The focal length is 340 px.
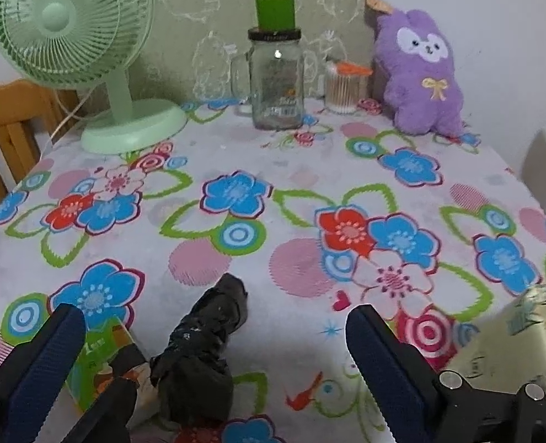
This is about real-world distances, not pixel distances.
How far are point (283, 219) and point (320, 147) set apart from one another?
152mm

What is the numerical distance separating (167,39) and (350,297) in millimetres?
506

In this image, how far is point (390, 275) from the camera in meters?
0.267

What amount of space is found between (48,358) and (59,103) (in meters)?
0.601

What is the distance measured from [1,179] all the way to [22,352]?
0.851m

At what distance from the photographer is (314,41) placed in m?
0.520

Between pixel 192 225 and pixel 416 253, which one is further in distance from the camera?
pixel 192 225

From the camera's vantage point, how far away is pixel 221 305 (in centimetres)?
19.9

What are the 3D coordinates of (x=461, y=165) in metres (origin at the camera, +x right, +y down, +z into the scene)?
(0.258, -0.073, 0.406)

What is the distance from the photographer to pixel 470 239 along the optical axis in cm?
29.8

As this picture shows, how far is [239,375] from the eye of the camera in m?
0.204

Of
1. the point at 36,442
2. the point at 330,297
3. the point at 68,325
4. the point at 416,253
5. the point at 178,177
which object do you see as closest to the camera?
the point at 68,325

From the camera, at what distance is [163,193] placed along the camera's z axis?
35.9cm

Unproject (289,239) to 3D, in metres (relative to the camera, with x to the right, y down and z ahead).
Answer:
(0.015, 0.016, 0.302)

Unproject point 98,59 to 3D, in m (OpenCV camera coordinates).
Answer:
(-0.198, -0.193, 0.328)

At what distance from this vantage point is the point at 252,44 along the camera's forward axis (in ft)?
1.342

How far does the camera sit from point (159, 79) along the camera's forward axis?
0.551m

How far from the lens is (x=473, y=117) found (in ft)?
1.979

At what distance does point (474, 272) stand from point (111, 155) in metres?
0.463

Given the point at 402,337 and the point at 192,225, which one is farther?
the point at 192,225

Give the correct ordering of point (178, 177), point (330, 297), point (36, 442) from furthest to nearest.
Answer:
1. point (178, 177)
2. point (330, 297)
3. point (36, 442)

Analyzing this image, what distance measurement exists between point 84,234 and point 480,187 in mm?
457

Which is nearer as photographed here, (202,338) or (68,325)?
(68,325)
